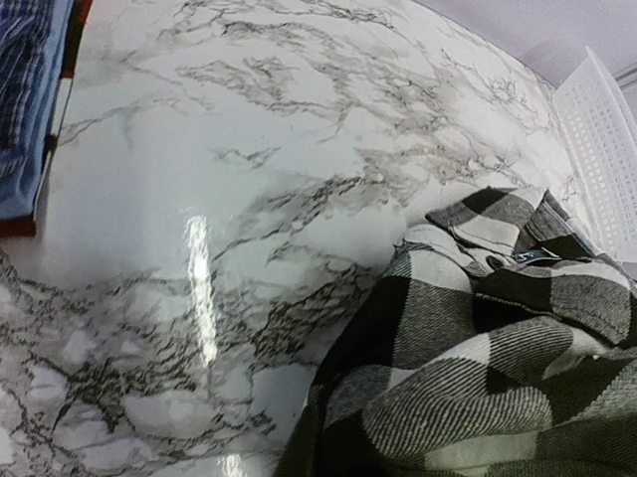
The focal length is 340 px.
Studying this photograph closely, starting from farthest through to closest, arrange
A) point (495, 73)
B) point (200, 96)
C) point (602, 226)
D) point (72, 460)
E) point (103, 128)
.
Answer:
point (602, 226), point (495, 73), point (200, 96), point (103, 128), point (72, 460)

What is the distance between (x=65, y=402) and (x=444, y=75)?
1.173ft

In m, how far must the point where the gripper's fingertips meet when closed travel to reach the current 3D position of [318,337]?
0.069

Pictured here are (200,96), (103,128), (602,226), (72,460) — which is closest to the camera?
(72,460)

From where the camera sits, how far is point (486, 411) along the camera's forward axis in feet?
0.238

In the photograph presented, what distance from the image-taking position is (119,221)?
0.129m

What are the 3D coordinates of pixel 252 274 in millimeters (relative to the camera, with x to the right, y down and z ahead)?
(-34, 14, 153)

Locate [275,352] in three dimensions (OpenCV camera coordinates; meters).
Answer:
(-0.023, 0.050, 0.149)

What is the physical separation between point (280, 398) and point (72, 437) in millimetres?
99

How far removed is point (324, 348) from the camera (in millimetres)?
161

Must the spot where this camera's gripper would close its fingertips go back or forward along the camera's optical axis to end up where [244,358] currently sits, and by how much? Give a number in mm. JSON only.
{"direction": "forward", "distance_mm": 50}

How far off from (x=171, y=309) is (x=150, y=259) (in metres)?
0.023

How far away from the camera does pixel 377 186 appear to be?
0.199 metres

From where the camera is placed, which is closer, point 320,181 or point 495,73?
point 320,181

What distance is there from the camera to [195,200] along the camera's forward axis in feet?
0.484

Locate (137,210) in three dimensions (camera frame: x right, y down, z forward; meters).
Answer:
(-0.084, -0.016, 0.134)

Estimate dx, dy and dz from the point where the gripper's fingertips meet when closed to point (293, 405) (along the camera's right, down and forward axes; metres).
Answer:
(-0.016, 0.023, 0.054)

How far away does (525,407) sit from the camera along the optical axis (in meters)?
0.071

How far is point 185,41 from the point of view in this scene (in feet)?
0.527

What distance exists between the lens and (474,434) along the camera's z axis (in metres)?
0.071

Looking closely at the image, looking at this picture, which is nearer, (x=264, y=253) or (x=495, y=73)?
(x=264, y=253)

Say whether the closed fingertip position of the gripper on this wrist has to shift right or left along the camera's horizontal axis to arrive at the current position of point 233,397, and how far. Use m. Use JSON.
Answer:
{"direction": "left", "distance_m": 0.042}

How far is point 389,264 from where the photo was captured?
0.189 metres

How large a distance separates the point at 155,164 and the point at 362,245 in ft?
0.380

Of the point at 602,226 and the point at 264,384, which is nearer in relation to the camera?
the point at 264,384

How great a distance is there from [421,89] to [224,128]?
0.170 meters
